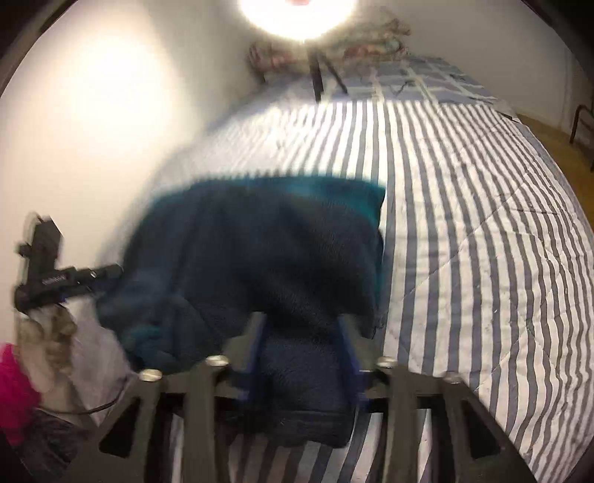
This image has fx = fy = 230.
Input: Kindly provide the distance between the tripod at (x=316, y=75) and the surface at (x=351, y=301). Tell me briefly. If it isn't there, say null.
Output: Looks like 63cm.
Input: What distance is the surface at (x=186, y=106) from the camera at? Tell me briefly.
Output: Estimated at 66cm.
